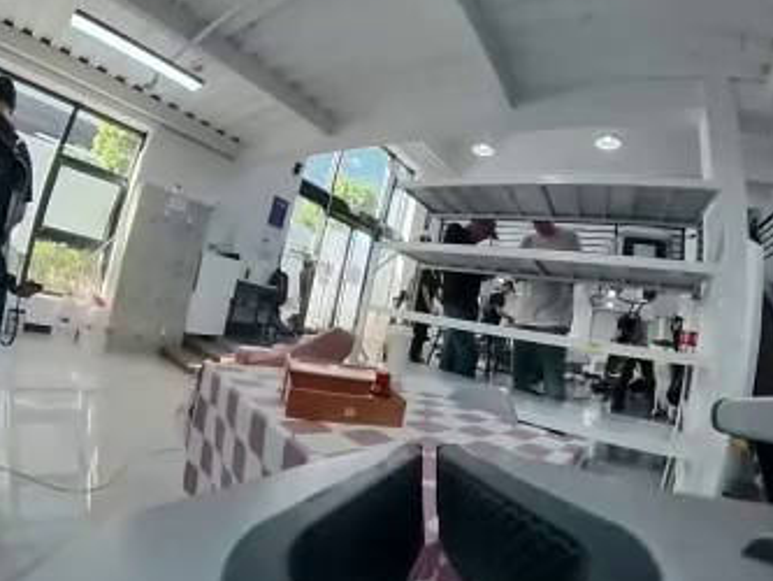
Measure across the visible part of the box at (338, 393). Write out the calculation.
Physical size ≈ 24.0 cm
Edges: (283, 389), (404, 399)
Apparent size = √((404 − 283)² + (399 − 389)²) = 121 px
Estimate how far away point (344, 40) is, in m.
2.304
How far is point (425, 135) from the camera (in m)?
3.020
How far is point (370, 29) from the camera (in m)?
2.158
